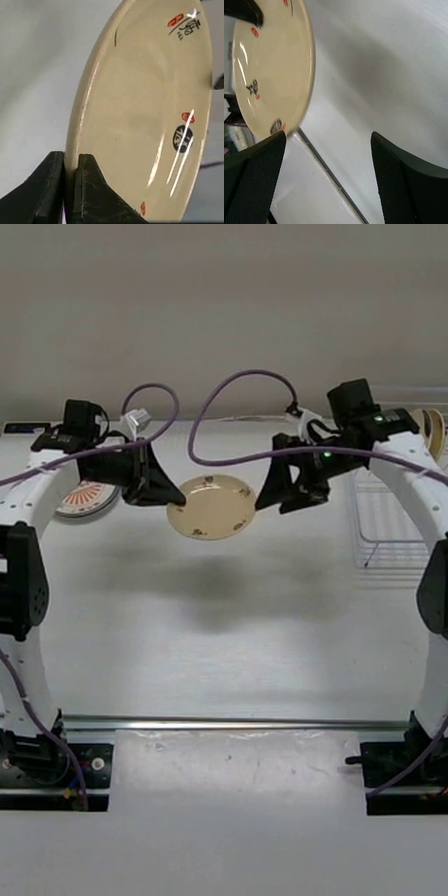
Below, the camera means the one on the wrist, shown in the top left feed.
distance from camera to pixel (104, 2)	55.0 cm.
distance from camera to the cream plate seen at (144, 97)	20.0 cm.
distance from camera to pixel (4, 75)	37.4 cm.
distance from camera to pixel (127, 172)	19.6 cm.
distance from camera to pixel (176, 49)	21.4 cm.
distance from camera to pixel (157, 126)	22.0 cm.
